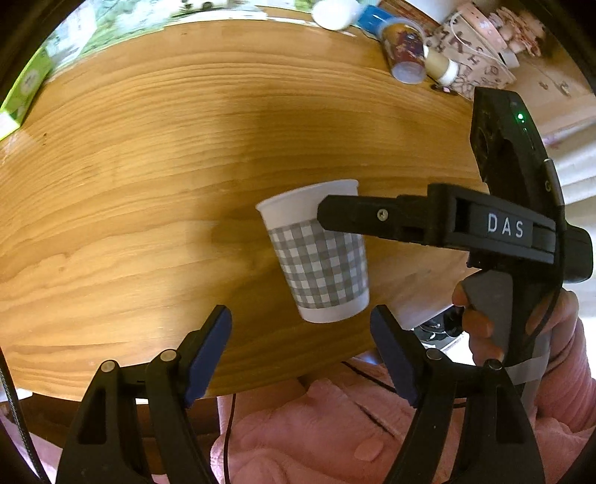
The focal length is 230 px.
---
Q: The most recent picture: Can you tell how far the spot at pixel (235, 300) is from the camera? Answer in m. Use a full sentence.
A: From the look of it, the spot at pixel (235, 300) is 0.166m from the camera.
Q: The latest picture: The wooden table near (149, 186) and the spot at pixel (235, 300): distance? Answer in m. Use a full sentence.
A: Between the wooden table near (149, 186) and the spot at pixel (235, 300), the distance is 0.115m.
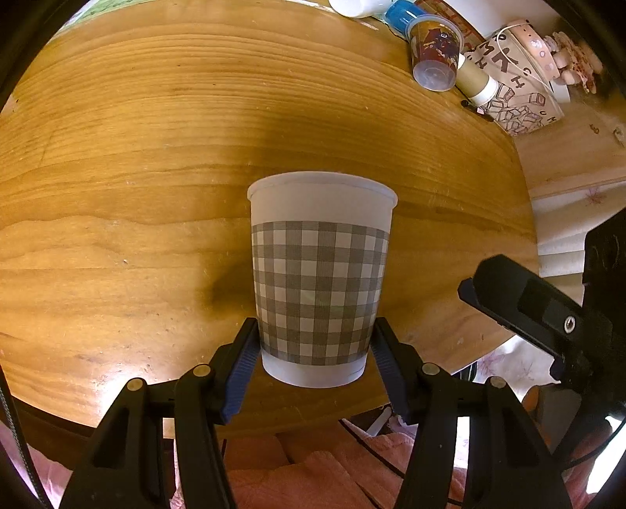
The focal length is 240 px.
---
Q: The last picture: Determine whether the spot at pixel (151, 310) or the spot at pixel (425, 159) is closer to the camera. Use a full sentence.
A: In the depth comparison of the spot at pixel (151, 310) and the spot at pixel (425, 159), the closer one is the spot at pixel (151, 310).
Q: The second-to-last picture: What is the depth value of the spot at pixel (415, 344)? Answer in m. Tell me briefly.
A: The depth of the spot at pixel (415, 344) is 0.079m.
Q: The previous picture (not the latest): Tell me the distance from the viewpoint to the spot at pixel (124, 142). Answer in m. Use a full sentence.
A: Seen from the camera, the spot at pixel (124, 142) lies at a depth of 0.144m.
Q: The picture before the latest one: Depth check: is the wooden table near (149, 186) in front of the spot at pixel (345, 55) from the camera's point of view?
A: yep
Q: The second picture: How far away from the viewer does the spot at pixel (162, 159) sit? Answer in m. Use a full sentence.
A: The range from the camera to the spot at pixel (162, 159) is 0.117m.
